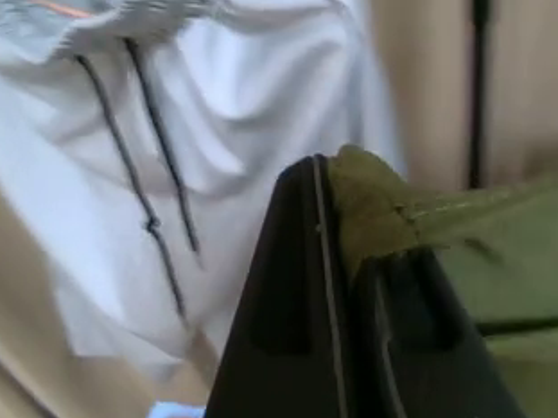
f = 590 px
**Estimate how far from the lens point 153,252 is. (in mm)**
476 mm

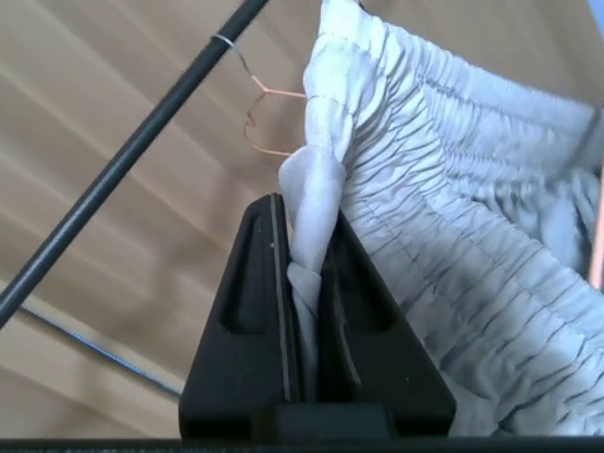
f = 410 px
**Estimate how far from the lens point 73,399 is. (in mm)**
696 mm

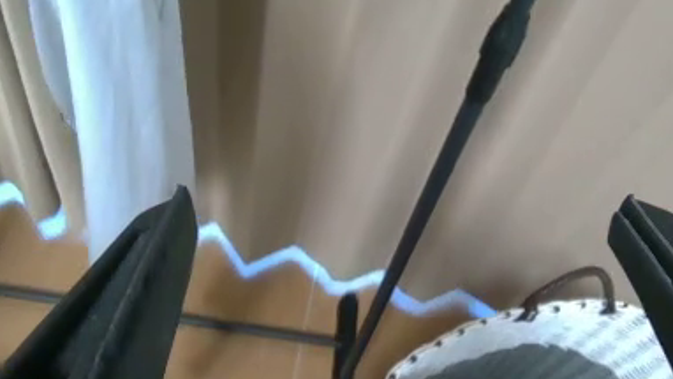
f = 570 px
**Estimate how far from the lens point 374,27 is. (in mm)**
809 mm

